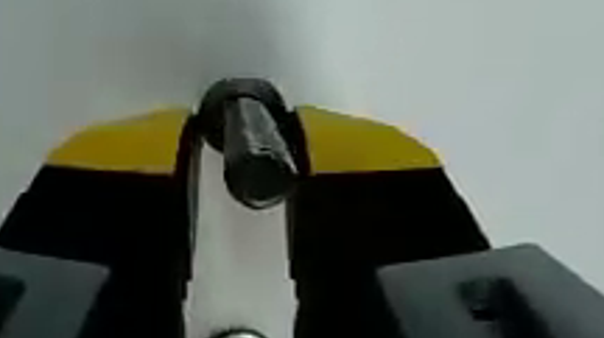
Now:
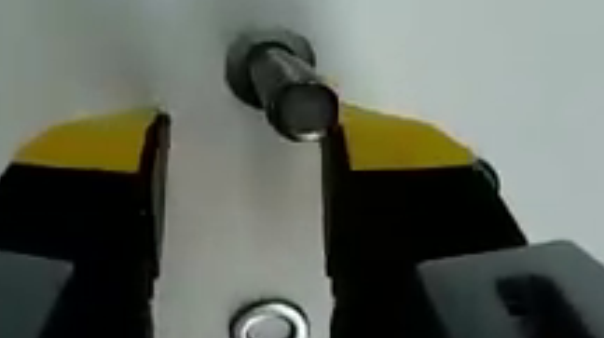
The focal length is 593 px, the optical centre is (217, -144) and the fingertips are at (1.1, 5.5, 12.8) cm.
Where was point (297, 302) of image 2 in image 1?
[265, 332]
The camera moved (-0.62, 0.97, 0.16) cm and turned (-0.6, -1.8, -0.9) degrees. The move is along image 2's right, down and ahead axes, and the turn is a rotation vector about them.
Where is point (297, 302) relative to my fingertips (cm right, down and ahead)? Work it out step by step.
In image 1: (265, 332)
Lens distortion: too large to triangulate
Depth ≈ 11.3 cm
Right of the camera ≈ 2.0 cm
Down from the camera ≈ 10.8 cm
From the fingertips = (right, down, depth) − fingertips = (2.0, 10.8, 11.3) − (1.1, 5.5, 12.8) = (0.9, 5.3, -1.5) cm
If I closed now, would that point be between the fingertips? no
